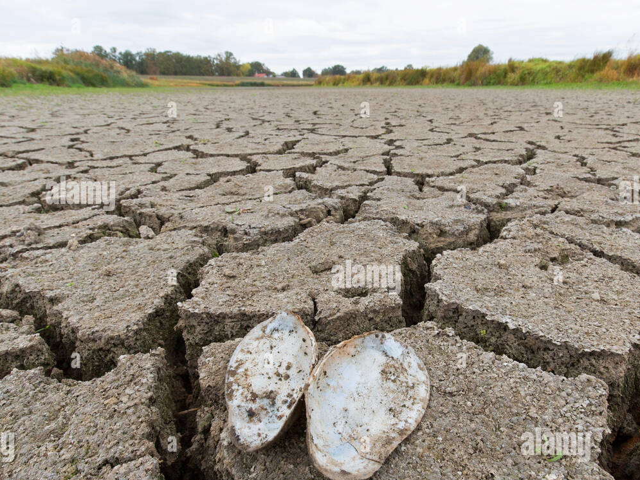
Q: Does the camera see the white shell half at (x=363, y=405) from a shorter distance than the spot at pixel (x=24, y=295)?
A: Yes
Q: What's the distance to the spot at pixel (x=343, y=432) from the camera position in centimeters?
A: 38.1
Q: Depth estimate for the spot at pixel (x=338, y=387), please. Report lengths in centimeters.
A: 40.2
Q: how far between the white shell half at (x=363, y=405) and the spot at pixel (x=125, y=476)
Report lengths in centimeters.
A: 17.7
